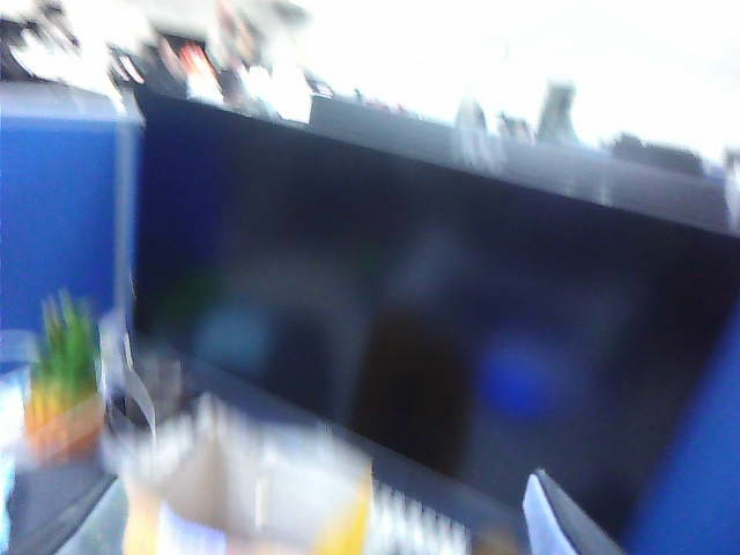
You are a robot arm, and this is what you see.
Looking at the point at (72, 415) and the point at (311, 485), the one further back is the point at (72, 415).
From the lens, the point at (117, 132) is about 82 cm away.
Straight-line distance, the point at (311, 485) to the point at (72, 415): 42 cm.
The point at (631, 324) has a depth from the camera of 46 cm.
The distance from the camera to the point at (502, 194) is 48 cm.
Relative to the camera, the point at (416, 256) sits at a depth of 52 cm.
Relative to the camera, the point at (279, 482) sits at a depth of 47 cm.
